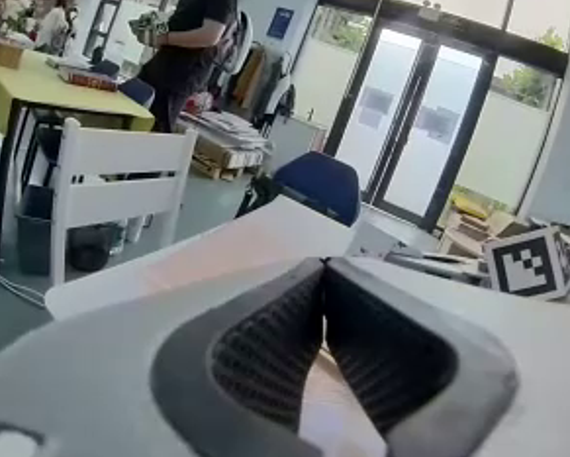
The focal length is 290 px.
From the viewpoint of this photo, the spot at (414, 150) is 3.47 meters away.
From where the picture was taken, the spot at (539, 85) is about 2.53 meters away.
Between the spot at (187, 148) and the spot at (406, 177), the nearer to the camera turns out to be the spot at (187, 148).
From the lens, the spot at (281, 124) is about 3.62 meters away.
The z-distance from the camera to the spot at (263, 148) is 3.36 meters.
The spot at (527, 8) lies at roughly 2.23 meters from the camera.
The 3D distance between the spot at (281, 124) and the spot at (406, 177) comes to 1.78 meters.
